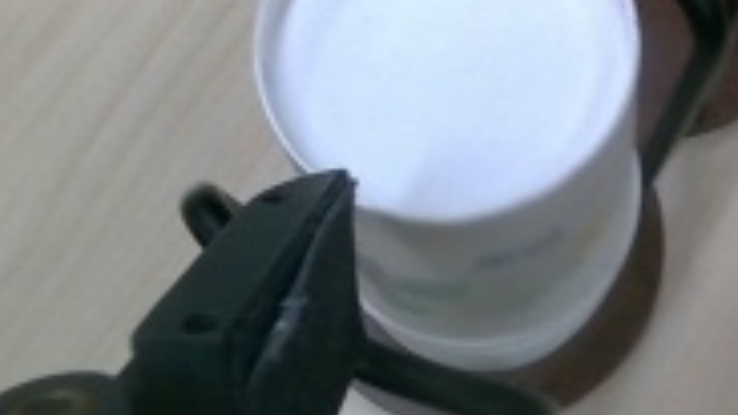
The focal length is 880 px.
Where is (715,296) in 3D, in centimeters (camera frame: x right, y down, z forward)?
(10.2, 2.6, 24.6)

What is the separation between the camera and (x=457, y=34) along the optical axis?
13.4 centimetres

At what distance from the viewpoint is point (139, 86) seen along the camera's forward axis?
0.289m

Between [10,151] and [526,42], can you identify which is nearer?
[526,42]

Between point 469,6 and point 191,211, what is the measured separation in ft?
0.169

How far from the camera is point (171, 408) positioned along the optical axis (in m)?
0.073

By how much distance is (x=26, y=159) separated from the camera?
0.288 m

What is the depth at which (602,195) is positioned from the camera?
14.1 centimetres

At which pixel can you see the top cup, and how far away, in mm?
[449, 74], 133 mm

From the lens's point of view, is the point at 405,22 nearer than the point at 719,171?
Yes

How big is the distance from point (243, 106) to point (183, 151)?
22 mm

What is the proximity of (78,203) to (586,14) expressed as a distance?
0.636ft

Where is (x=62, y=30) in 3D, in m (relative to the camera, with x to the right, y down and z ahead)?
(-0.095, -0.057, 0.298)

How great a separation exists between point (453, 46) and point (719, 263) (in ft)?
0.496

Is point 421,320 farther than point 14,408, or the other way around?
point 421,320

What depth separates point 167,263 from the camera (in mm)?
273

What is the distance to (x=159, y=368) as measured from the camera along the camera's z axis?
0.072 meters

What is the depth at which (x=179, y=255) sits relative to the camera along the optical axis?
0.273m
